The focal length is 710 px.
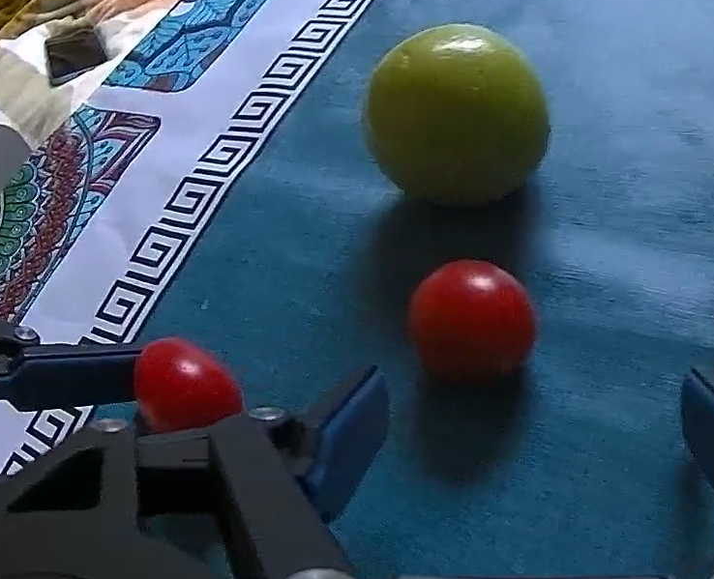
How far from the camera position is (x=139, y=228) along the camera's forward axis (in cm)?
27.7

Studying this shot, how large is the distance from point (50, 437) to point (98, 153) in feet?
0.47

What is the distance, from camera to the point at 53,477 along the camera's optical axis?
8.5 cm

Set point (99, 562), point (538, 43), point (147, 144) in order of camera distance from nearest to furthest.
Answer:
point (99, 562) < point (538, 43) < point (147, 144)

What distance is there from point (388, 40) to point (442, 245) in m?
0.12

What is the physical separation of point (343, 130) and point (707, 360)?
159mm

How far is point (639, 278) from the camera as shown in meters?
0.19

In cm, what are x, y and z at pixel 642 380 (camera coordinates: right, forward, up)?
(7.1, 17.2, -2.4)

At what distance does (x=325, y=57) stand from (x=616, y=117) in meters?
0.14

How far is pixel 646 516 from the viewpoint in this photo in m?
0.15

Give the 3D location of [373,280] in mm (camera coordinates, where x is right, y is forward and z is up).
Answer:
(5, 222, 3)

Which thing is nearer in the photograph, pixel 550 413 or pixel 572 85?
pixel 550 413

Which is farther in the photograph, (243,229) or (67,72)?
(67,72)

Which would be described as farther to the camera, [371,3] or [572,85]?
[371,3]

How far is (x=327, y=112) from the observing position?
28.0 cm

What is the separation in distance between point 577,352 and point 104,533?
14.3 centimetres

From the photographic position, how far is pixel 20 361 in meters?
0.19

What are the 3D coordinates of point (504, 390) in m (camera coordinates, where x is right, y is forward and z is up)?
(0.038, 0.186, -0.027)

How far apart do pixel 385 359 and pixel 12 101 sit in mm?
781

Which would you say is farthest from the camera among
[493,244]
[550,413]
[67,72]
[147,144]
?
[67,72]

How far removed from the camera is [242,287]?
0.24 meters

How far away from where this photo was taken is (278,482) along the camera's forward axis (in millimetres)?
84

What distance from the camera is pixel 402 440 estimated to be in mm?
188
